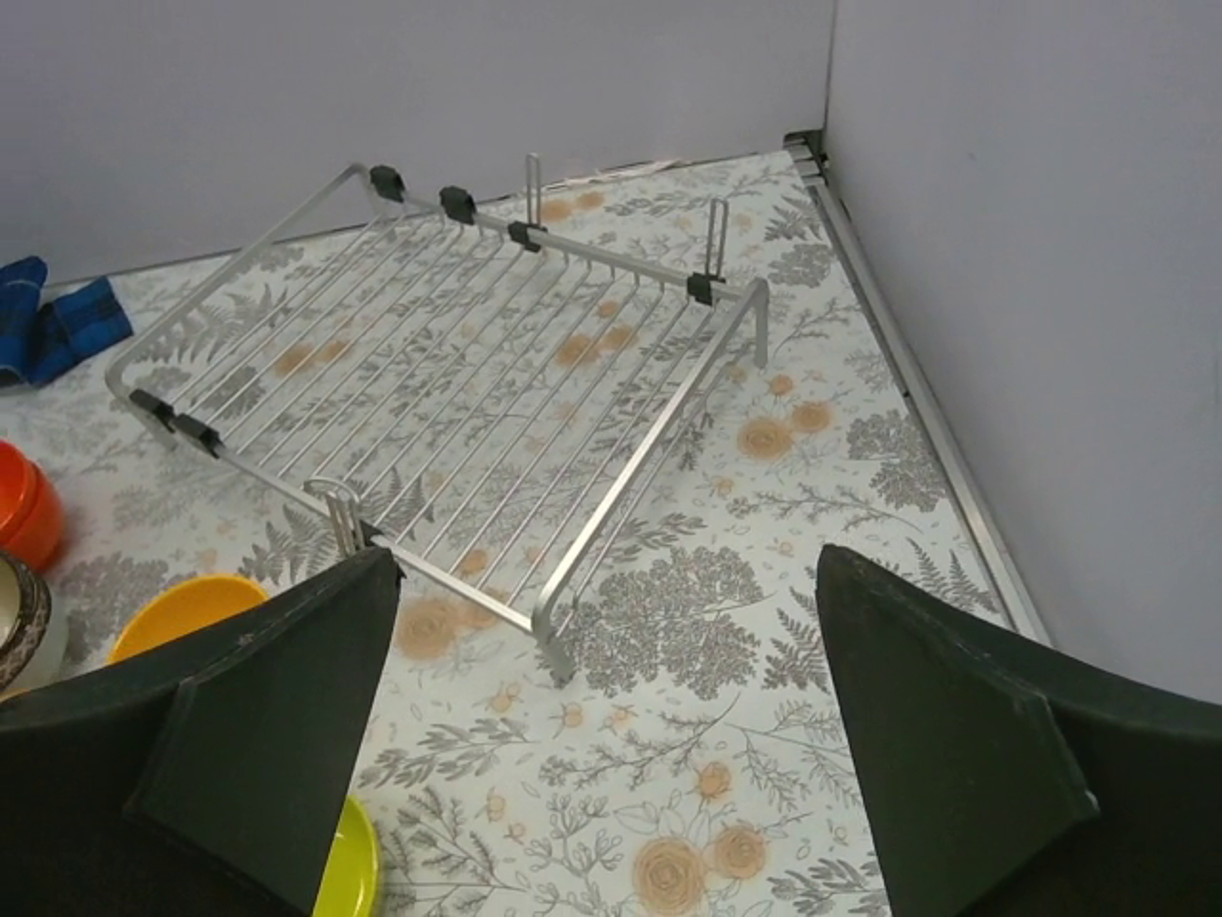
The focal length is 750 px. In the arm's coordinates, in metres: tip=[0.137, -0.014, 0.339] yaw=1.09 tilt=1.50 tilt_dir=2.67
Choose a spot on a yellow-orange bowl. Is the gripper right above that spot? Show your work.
Yellow-orange bowl: at (197, 602)
Going straight down, the gripper lands at: (689, 846)
Error right in the image: about -0.308 m
Error up in the image: about 0.139 m
Image right, in the arm's axes = (cos(yaw), sin(yaw)) = (cos(1.09), sin(1.09)) = (0.462, 0.887)
Image up, in the arm's axes = (-sin(yaw), cos(yaw)) = (-0.887, 0.462)
Move = error right * image right + error up * image up = -0.308 * (0.462, 0.887) + 0.139 * (-0.887, 0.462) = (-0.266, -0.209) m
Target = tip + move = (0.137, -0.014) + (-0.266, -0.209) = (-0.129, -0.223) m
Distance to move = sqrt((-0.266)^2 + (-0.209)^2) = 0.338 m
Lined up (within 0.02 m)? 0.338 >= 0.02, so no
